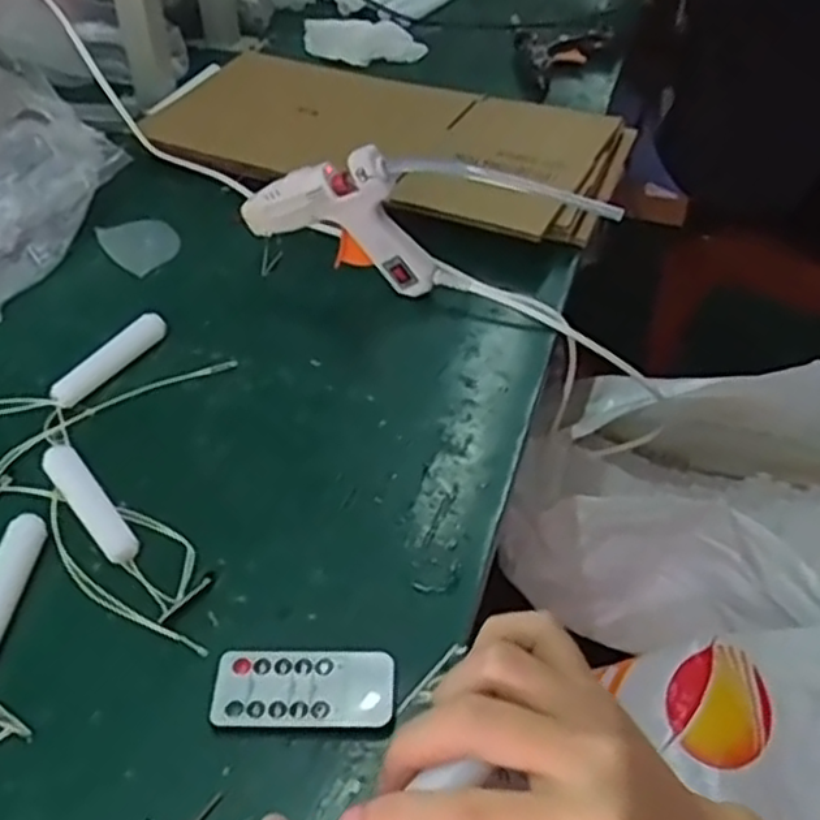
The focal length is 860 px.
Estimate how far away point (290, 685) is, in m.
0.403
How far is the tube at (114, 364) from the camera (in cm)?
56.6
